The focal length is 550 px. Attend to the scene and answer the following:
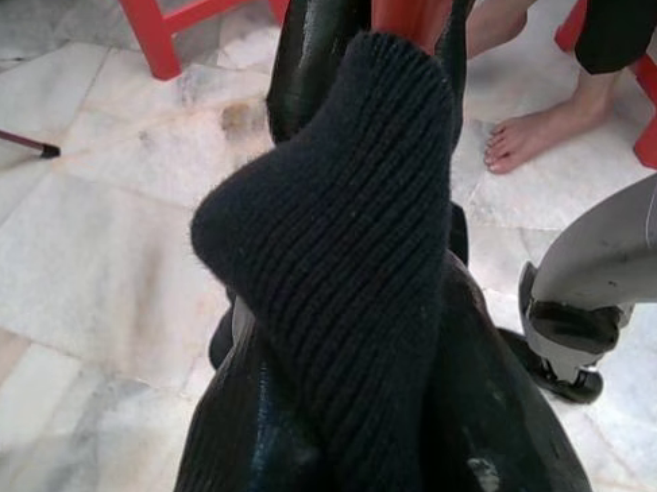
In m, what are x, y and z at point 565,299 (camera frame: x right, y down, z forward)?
(0.205, 0.047, 0.476)

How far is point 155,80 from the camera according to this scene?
3.699 feet

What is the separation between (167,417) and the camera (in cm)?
88.6

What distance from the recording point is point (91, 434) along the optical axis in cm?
89.2

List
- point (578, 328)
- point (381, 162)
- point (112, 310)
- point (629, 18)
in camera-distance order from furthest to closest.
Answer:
point (112, 310)
point (629, 18)
point (578, 328)
point (381, 162)

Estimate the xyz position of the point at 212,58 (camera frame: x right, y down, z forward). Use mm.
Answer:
(-241, -389, 1130)

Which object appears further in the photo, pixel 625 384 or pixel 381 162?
pixel 625 384

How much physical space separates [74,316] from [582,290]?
0.847m

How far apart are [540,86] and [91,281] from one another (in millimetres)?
904

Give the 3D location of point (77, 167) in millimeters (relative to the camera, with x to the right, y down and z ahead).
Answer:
(-499, -156, 1075)

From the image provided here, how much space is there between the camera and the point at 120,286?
3.207 feet

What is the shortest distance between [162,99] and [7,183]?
356 mm

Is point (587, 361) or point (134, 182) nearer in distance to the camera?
point (587, 361)

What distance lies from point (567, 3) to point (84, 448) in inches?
47.54

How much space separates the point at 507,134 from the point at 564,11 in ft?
1.055

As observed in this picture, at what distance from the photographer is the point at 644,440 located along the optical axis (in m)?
0.778

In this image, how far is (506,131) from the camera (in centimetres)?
97.0

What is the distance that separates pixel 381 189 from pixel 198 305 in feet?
3.025

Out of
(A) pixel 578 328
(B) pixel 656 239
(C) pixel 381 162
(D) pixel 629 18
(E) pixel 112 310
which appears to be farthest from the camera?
(E) pixel 112 310

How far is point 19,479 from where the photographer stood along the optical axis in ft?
2.899

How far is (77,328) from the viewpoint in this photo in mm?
960

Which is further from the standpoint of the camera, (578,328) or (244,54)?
(244,54)

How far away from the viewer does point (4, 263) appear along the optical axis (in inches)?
40.32
